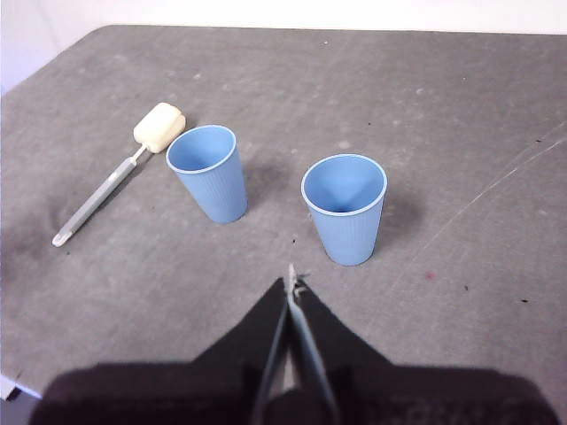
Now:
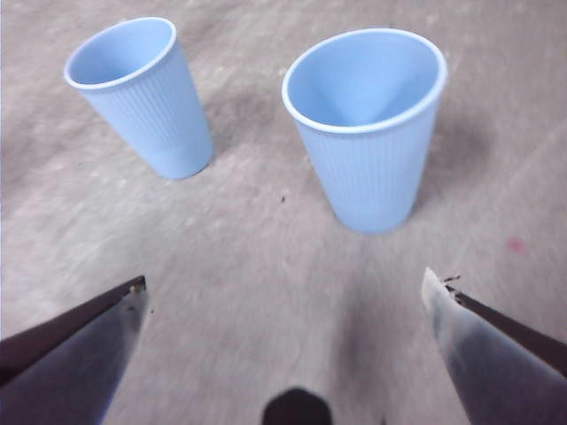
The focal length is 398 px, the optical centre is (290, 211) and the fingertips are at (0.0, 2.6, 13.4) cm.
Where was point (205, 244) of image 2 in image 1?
[244, 267]
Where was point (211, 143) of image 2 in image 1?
[246, 200]
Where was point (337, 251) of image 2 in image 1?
[327, 275]
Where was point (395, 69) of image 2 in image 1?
[362, 177]
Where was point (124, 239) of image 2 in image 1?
[190, 261]
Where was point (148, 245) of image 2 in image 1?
[207, 266]
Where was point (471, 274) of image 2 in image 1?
[402, 291]
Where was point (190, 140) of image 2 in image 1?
[235, 201]
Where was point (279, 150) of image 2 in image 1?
[291, 207]
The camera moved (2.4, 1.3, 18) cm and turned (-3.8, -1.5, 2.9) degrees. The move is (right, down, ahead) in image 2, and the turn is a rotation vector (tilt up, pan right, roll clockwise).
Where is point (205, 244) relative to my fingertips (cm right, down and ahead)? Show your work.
Match in image 1: (244, 267)
Lens distortion: small
Without the rotation = (244, 267) rotated by (3.8, 1.5, -2.9) degrees = (257, 242)
Shift in x = 257 - 205 = 52 px
Pixels from centre = 257 - 290 = -33 px
Depth = (focal length * move right - pixels from centre * move ahead) / shift = (398 * 2.4 - (-33) * 18) / 52 = (955.2 - (-594)) / 52 = 1549.2 / 52 = 29.8 cm
Right of the camera = (x - centre x) * depth / focal length = (205 - 290) * 29.8 / 398 = -6.4 cm
Down from the camera = (y - centre y) * depth / focal length = (244 - 211) * 29.8 / 398 = 2.5 cm
Offset = (right, down, depth) - fingertips = (-6.4, 2.5, 29.8) - (0.0, 2.6, 13.4) = (-6.4, -0.1, 16.4) cm
Is that point where the fingertips would close? no
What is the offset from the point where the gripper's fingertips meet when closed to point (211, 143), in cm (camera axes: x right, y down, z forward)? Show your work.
Match in image 1: (246, 200)
Lens distortion: small
Without the rotation = (246, 200) rotated by (3.8, 1.5, -2.9) degrees = (255, 176)
Shift in x = 255 - 211 = 44 px
Pixels from centre = 255 - 290 = -35 px
Depth = (focal length * move right - pixels from centre * move ahead) / shift = (398 * 2.4 - (-35) * 18) / 44 = (955.2 - (-630)) / 44 = 1585.2 / 44 = 36.0 cm
Right of the camera = (x - centre x) * depth / focal length = (211 - 290) * 36.0 / 398 = -7.1 cm
Down from the camera = (y - centre y) * depth / focal length = (143 - 211) * 36.0 / 398 = -6.2 cm
Offset = (right, down, depth) - fingertips = (-7.1, -6.2, 36.0) - (0.0, 2.6, 13.4) = (-7.1, -8.8, 22.6) cm
Is that point where the fingertips would close? no
